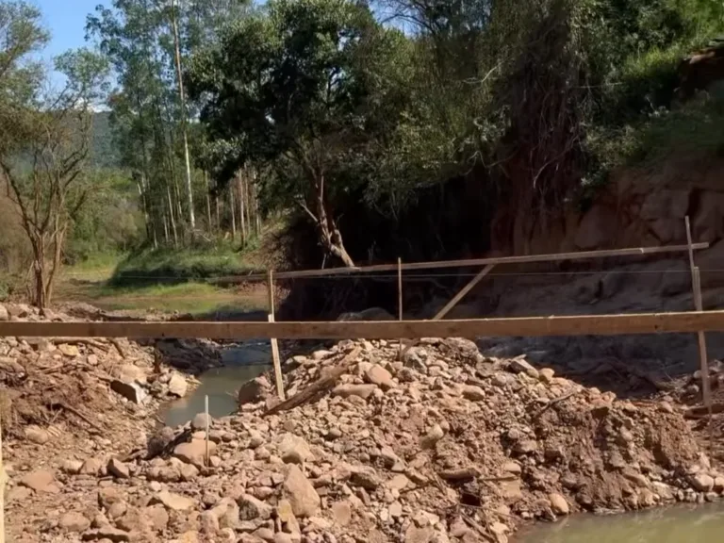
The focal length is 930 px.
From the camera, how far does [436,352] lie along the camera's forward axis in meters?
9.95

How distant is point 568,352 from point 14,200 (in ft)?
48.2

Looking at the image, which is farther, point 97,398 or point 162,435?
point 97,398

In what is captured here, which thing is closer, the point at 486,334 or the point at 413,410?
the point at 486,334

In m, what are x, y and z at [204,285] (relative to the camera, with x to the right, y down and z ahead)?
(-4.98, 0.43, 29.23)

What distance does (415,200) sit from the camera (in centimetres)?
1814

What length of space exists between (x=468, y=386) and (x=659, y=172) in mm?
6993

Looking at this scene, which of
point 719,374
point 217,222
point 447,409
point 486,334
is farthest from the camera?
point 217,222

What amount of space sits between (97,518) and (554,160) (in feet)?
39.6

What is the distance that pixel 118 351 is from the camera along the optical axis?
15.5 metres

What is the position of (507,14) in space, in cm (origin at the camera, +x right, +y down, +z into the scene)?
(257, -454, 1639)

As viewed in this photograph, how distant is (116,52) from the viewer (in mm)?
36562

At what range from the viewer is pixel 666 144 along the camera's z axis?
14258 mm

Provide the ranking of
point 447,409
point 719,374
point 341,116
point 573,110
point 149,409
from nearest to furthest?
point 447,409, point 719,374, point 149,409, point 573,110, point 341,116

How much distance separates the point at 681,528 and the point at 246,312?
15994 mm

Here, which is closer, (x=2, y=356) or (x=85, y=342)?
(x=2, y=356)

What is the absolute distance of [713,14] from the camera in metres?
16.3

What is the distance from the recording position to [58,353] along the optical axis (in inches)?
527

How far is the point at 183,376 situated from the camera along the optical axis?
15727 mm

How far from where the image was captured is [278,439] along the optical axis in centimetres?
716

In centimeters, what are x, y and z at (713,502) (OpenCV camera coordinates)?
(304, 200, 802)

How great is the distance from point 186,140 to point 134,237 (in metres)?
9.74

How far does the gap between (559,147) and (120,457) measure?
10617mm
